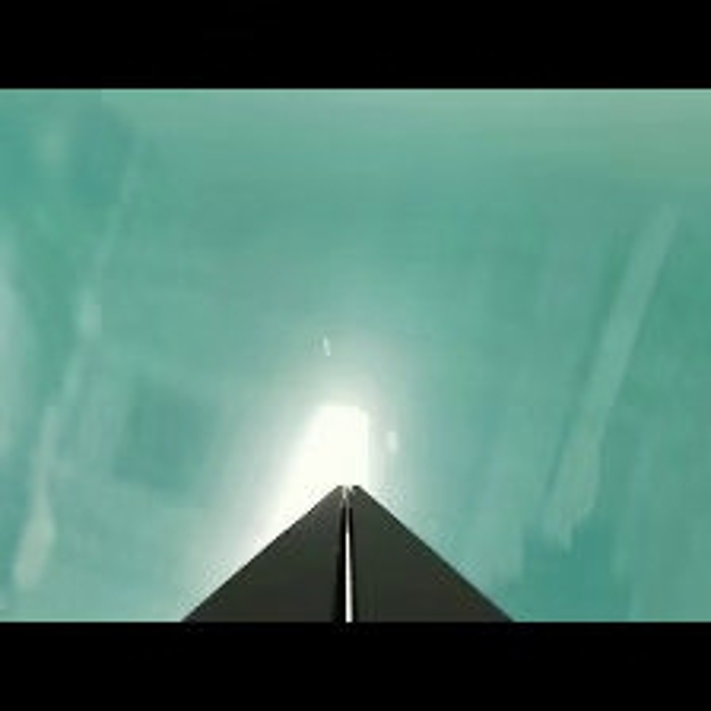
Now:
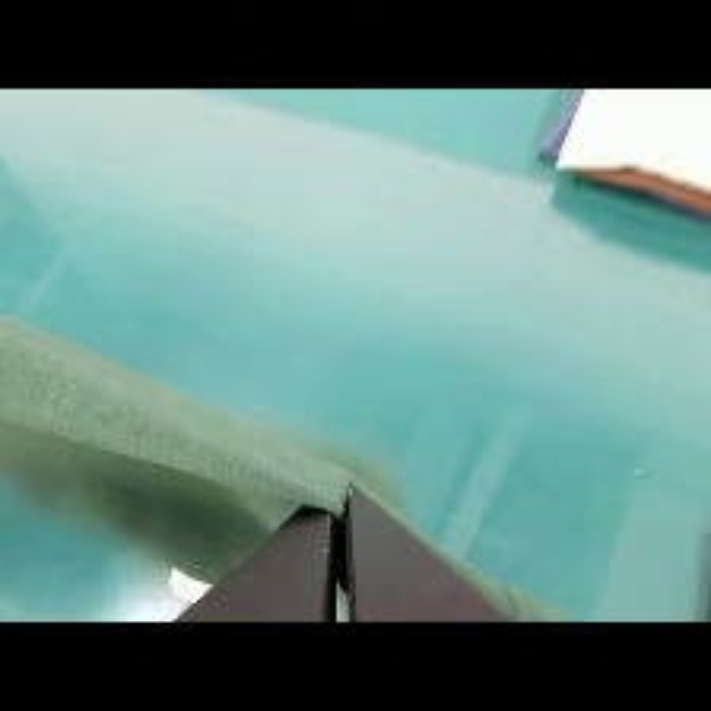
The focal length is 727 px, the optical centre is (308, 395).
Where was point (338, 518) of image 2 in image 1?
on the gripper
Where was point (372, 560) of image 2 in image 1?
on the gripper
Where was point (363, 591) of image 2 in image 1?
on the gripper
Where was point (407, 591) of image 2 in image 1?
on the gripper
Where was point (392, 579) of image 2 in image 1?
on the gripper
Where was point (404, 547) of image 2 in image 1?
on the gripper
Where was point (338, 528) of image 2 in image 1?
on the gripper
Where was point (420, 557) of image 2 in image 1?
on the gripper
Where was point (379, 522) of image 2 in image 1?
on the gripper
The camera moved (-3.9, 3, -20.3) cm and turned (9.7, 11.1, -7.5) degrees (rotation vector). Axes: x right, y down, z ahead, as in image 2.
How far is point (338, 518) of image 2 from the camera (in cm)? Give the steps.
Match in image 1: it moves with the camera, so can't triangulate
Estimated depth ≈ 15.1 cm
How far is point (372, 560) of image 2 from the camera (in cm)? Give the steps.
Match in image 1: it moves with the camera, so can't triangulate
Estimated depth ≈ 12.6 cm
